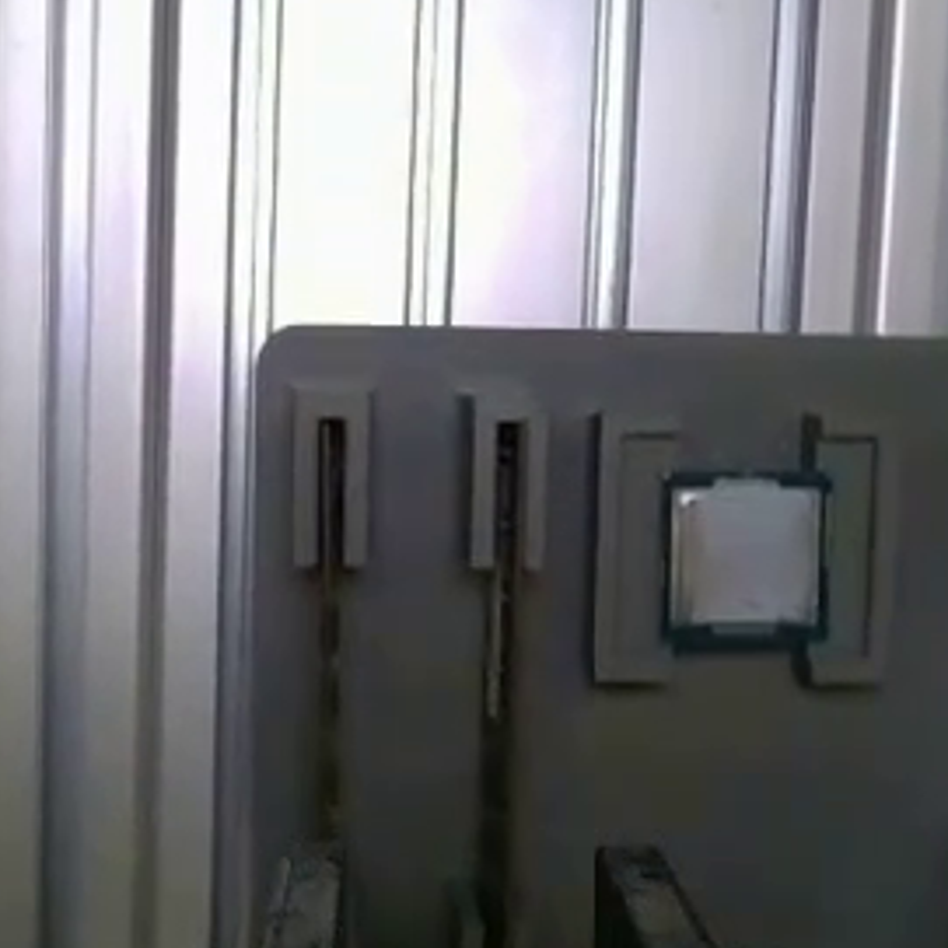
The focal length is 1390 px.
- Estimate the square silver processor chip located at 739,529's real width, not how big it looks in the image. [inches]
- About 1.3 in.
